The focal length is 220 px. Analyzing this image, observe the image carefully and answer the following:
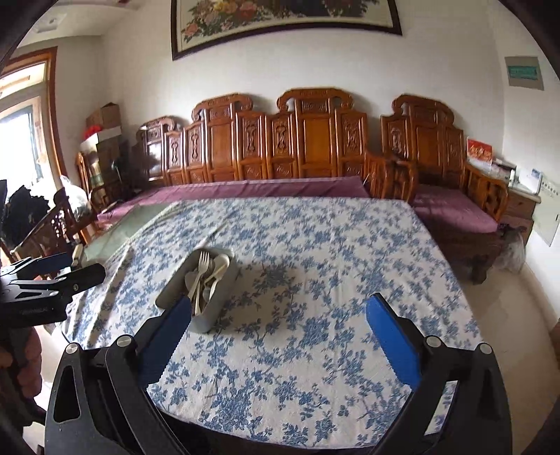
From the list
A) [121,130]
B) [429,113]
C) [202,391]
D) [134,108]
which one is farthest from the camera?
[121,130]

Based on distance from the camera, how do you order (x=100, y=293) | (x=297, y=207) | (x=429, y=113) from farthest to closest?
(x=429, y=113) → (x=297, y=207) → (x=100, y=293)

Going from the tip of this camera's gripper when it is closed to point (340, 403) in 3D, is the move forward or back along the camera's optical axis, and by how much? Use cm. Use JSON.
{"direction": "forward", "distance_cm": 10.6}

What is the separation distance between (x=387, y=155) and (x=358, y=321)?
44.40 inches

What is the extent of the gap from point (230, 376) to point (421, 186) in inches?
57.45

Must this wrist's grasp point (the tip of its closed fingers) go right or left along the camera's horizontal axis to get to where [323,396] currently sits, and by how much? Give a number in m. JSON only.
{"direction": "right", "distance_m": 0.065}

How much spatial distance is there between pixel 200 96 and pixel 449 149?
1952 millimetres

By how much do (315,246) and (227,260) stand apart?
235 millimetres

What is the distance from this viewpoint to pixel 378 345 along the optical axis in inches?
12.23

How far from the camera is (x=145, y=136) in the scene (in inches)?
62.55

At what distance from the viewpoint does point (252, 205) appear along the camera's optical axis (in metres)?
0.849

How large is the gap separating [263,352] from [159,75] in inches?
85.73

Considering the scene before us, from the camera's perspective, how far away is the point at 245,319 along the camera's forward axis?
395 millimetres

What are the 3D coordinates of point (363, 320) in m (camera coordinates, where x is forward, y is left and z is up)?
(0.361, -0.159, -0.158)

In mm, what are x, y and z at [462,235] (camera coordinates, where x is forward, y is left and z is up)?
(780, -908, 3)

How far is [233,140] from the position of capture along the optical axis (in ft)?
4.793

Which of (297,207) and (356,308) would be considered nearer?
(356,308)

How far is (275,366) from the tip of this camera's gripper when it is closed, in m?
0.248

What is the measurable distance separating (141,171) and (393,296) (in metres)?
2.210

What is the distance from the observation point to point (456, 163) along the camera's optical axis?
111.3 centimetres

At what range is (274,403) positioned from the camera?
9.78 inches

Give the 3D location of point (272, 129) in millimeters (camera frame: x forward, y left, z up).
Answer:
(1381, 43, 749)

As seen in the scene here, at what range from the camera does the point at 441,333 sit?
0.964 ft

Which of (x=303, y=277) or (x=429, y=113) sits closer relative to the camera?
(x=303, y=277)

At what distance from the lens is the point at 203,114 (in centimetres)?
142.6

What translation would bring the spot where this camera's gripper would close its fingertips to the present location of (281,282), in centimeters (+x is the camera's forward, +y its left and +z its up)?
(34.6, -0.6, -6.6)
